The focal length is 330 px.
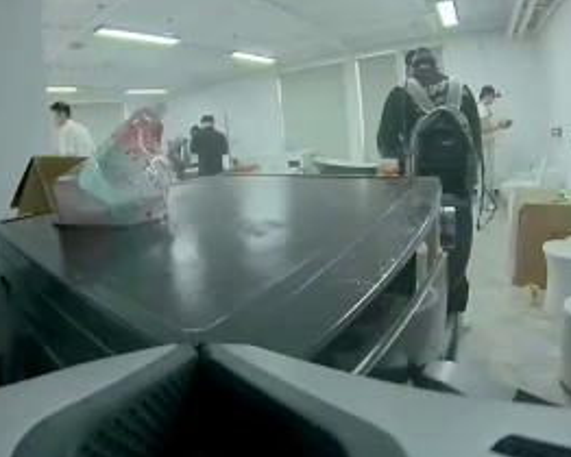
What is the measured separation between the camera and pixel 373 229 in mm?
353

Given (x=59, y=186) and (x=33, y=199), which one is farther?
(x=33, y=199)

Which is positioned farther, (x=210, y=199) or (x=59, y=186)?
(x=210, y=199)

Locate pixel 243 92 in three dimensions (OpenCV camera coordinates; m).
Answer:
(-0.643, -2.271, 5.184)

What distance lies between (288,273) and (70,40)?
4.41m

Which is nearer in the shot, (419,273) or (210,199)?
(419,273)

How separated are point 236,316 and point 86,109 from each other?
17.422 ft

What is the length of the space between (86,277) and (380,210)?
0.35 metres

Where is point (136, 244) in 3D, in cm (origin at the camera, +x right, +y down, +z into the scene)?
(-15.5, 2.0, 32.3)

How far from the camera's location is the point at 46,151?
1284 mm

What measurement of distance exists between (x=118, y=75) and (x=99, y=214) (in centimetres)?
494.5

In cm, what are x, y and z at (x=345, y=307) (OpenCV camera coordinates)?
(3.6, 4.7, 20.0)

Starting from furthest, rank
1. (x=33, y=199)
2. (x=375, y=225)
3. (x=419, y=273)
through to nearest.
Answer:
1. (x=33, y=199)
2. (x=375, y=225)
3. (x=419, y=273)

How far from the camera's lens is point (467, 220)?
173.0 cm

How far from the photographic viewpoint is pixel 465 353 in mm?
1969

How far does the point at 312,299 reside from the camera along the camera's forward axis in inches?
8.29

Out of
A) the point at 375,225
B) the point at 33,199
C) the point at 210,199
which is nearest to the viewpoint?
the point at 375,225

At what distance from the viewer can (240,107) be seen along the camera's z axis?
5.27 meters

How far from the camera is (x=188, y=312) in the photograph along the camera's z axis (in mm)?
194

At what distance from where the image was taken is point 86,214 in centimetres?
36.9

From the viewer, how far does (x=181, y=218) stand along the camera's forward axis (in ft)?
1.42

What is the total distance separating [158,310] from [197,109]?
538.7 centimetres

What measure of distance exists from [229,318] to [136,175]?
298 millimetres
